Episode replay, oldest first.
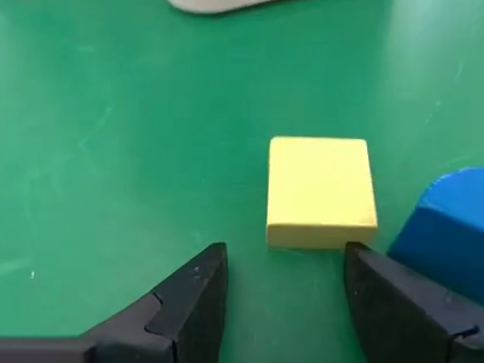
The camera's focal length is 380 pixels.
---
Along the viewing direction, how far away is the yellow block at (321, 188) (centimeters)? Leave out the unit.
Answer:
10.1
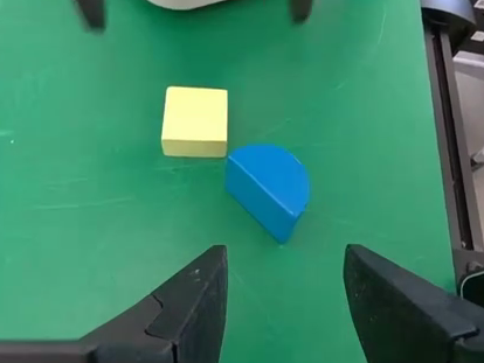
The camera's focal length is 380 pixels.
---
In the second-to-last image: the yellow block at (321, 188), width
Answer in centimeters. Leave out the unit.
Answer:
2.8
